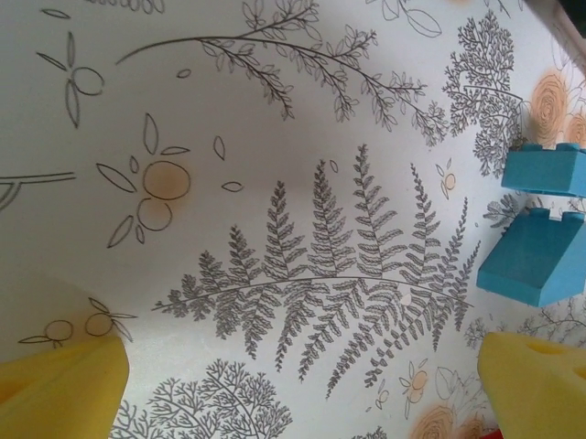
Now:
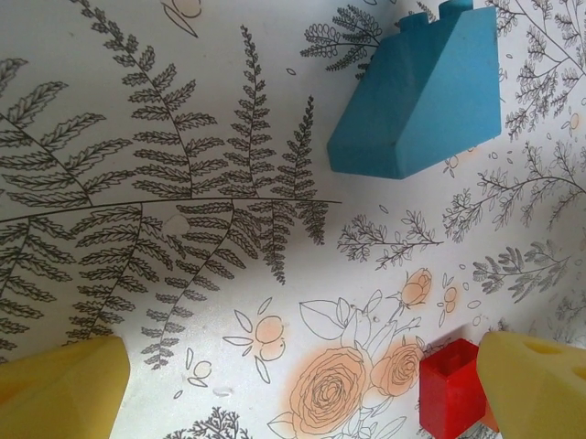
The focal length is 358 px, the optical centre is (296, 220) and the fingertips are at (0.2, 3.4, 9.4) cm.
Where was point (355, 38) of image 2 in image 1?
[506, 212]
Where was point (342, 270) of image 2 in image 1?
[462, 351]
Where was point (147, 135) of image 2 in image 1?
[413, 246]
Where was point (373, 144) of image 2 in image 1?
[520, 281]
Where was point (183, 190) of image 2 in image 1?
[416, 280]
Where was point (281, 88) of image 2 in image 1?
[470, 232]
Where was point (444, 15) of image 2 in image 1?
[566, 220]
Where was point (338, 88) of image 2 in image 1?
[492, 237]
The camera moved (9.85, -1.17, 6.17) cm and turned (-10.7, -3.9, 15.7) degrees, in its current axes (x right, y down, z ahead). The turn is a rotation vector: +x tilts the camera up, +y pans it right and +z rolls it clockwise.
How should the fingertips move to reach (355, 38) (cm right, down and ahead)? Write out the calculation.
Same point in image 1: (506, 212)
Lens distortion: small
With the camera's turn undone = (506, 212) rotated by (10.7, 3.9, -15.7) degrees = (528, 77)
Disparity in x = 528 - 355 = 173 px
Pixels from centre = 528 - 296 = 232 px
Depth = (focal length × move right - pixels from centre × move ahead) / disparity = (358 × 9.85 - 232 × 6.17) / 173 = (3526.3 - 1431.44) / 173 = 2094.86 / 173 = 12.1 cm
Right of the camera = (x - centre x) × depth / focal length = (355 - 296) × 12.1 / 358 = 2.0 cm
Down from the camera = (y - centre y) × depth / focal length = (38 - 220) × 12.1 / 358 = -6.2 cm
From the fingertips = (right, down, depth) - fingertips = (2.0, -6.2, 12.1) - (0.2, 3.4, 9.4) = (1.8, -9.6, 2.7) cm
Between the fingers? no
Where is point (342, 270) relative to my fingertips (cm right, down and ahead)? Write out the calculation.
Same point in image 1: (462, 351)
Lens distortion: small
With the camera's turn undone = (462, 351) rotated by (10.7, 3.9, -15.7) degrees = (506, 231)
Disparity in x = 506 - 342 = 164 px
Pixels from centre = 506 - 296 = 210 px
Depth = (focal length × move right - pixels from centre × move ahead) / disparity = (358 × 9.85 - 210 × 6.17) / 164 = (3526.3 - 1295.7) / 164 = 2230.6 / 164 = 13.6 cm
Right of the camera = (x - centre x) × depth / focal length = (342 - 296) × 13.6 / 358 = 1.7 cm
Down from the camera = (y - centre y) × depth / focal length = (270 - 220) × 13.6 / 358 = 1.9 cm
From the fingertips = (right, down, depth) - fingertips = (1.7, 1.9, 13.6) - (0.2, 3.4, 9.4) = (1.5, -1.5, 4.2) cm
Between the fingers? no
